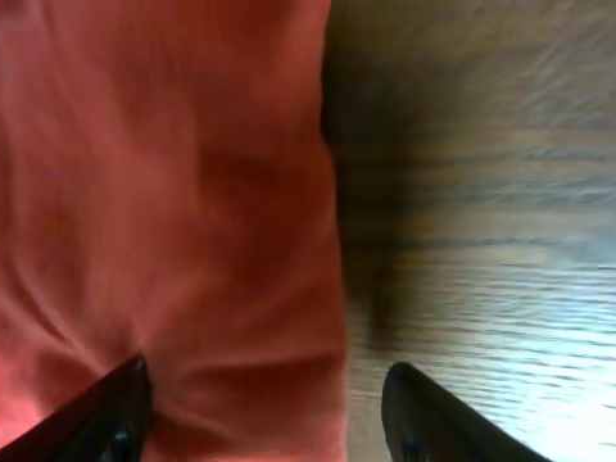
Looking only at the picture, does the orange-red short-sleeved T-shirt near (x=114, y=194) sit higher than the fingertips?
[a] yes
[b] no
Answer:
[a]
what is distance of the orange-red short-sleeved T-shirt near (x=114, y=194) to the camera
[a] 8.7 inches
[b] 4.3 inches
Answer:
[b]
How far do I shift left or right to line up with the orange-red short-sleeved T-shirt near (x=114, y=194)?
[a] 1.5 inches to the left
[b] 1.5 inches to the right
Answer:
[a]
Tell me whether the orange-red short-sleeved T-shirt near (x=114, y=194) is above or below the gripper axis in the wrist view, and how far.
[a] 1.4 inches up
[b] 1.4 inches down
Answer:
[a]
